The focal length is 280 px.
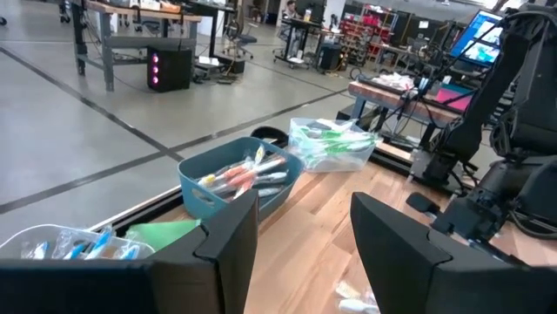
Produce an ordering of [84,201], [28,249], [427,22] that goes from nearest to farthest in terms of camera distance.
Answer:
[28,249]
[84,201]
[427,22]

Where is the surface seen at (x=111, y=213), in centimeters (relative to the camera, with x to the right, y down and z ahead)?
(-93.7, 30.0, 155.7)

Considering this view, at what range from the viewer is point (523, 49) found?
1.697 ft

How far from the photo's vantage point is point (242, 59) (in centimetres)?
490.0

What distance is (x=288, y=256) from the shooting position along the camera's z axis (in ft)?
1.394

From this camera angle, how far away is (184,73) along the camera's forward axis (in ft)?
11.485

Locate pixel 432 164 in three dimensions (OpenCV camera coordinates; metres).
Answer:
(0.387, 0.013, 0.714)

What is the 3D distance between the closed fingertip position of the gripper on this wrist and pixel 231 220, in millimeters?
39

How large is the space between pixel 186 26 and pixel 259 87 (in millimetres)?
1333

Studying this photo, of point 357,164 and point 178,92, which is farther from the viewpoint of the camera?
point 178,92

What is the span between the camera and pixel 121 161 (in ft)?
6.536

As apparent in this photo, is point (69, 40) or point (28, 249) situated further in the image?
point (69, 40)

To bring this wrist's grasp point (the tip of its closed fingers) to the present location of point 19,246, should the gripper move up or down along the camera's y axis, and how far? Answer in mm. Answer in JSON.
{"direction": "down", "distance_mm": 63}

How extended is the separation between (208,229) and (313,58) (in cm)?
610.1

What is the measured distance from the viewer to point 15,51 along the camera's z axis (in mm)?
3432

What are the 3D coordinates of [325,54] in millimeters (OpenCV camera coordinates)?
(905, -2070, 5569)

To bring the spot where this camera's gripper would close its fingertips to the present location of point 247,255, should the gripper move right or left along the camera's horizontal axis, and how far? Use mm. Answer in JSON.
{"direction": "left", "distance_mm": 20}

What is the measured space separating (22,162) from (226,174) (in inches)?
79.19

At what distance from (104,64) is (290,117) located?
2.098m

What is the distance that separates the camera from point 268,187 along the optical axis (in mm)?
529

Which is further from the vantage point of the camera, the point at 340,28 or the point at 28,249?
the point at 340,28

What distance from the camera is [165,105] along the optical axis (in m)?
3.014

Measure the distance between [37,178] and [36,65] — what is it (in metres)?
2.372

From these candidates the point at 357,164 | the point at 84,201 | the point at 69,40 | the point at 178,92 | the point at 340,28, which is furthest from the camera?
the point at 340,28

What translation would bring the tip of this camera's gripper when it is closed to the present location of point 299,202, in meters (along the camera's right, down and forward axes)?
(0.028, 0.066, 0.441)

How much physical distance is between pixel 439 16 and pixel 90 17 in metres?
5.177

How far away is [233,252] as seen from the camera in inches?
2.80
